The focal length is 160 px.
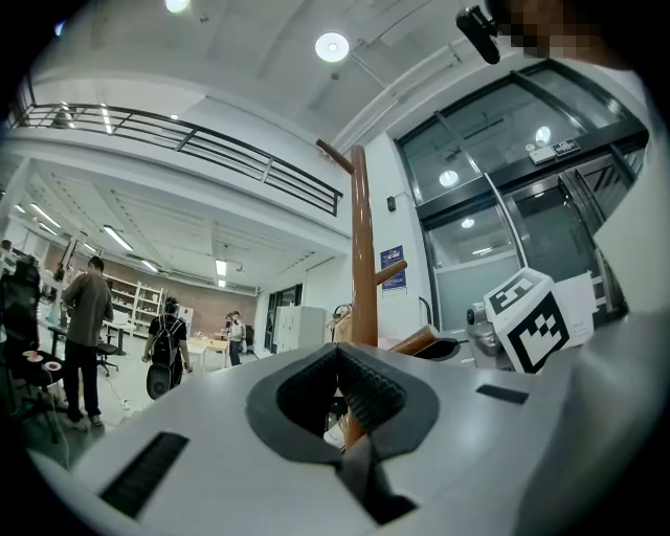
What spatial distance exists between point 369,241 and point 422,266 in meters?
1.558

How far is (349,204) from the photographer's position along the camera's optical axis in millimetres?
2679

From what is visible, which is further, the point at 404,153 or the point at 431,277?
the point at 404,153

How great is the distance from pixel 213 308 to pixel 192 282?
4.084 ft

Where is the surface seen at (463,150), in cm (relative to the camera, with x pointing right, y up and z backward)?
(175.2, 161.7, -150.3)

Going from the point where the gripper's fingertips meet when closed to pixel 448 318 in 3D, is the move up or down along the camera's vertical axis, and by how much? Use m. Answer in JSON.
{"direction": "down", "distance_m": 0.490}

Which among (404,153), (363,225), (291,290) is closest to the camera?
(363,225)

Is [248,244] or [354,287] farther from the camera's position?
[248,244]

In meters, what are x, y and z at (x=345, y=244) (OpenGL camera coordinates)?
(0.168, 0.369, -2.454)

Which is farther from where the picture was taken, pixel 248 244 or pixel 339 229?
pixel 248 244

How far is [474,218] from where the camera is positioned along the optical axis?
138.7 centimetres

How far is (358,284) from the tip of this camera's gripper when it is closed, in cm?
10.5

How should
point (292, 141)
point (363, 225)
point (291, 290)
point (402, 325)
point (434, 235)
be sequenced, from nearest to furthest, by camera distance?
point (363, 225) < point (402, 325) < point (434, 235) < point (292, 141) < point (291, 290)

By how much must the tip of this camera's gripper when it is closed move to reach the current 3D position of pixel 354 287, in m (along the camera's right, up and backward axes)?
(0.018, 0.027, -0.101)

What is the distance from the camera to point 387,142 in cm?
220.0

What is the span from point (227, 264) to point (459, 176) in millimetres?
4146

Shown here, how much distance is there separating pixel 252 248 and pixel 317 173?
6.610 ft

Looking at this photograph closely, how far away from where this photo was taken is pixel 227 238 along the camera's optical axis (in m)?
2.557

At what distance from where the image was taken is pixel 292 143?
8.737ft

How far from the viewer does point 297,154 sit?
105.10 inches

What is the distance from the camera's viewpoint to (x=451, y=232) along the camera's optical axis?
1.592 metres

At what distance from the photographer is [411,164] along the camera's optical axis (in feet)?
7.300

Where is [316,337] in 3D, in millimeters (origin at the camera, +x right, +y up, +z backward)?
(-286, -1077, -2306)

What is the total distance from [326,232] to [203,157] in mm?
2037

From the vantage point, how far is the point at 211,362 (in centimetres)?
354.3

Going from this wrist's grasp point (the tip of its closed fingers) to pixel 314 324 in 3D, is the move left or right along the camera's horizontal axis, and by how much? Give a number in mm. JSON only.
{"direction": "left", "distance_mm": 328}

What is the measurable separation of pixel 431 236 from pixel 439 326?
3.558 feet
